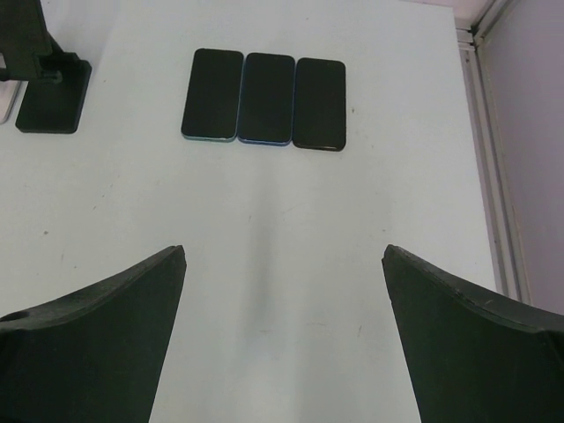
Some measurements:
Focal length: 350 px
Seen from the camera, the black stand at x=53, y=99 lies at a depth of 43 cm.
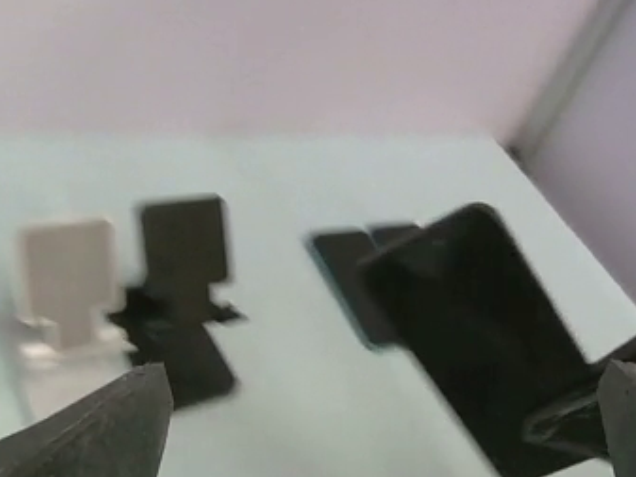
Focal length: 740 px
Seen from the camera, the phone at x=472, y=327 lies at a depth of 33 cm.
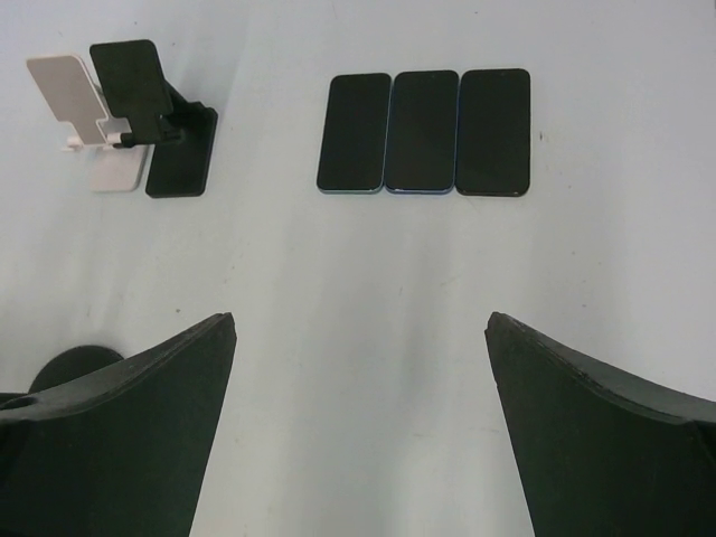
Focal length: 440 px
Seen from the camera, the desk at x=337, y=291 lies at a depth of 42 cm.
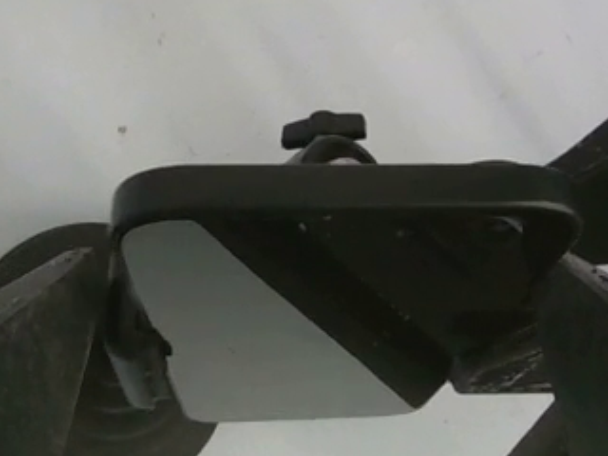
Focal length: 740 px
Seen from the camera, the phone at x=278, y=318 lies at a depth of 15 cm.
